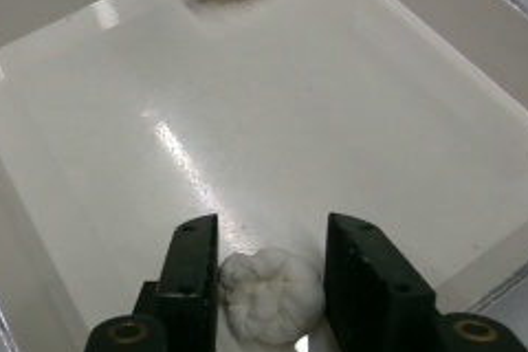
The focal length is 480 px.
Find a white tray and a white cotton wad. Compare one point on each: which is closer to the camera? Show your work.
White tray: pixel (368, 95), depth ≈ 13.5 cm
White cotton wad: pixel (269, 282), depth ≈ 10.0 cm
Depths: 10.0 < 13.5
Closer: white cotton wad
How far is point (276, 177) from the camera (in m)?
0.124
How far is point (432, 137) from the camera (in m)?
0.128
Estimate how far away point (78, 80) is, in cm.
14.2
